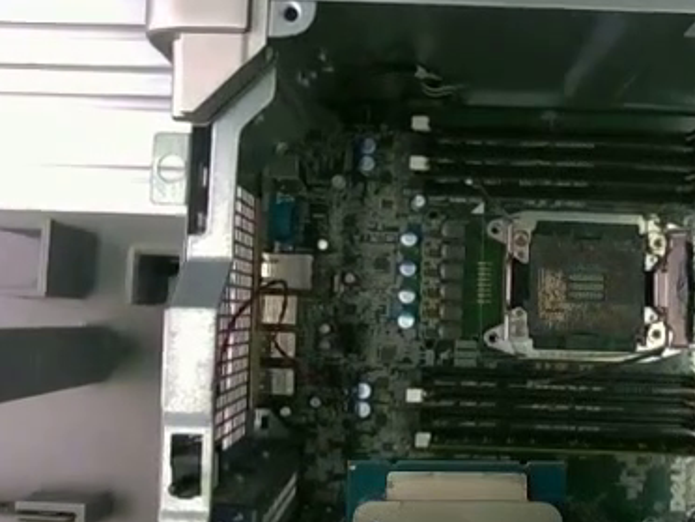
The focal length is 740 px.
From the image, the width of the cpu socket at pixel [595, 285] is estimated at 9.6 cm.
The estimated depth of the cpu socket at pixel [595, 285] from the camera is 37.9 cm.
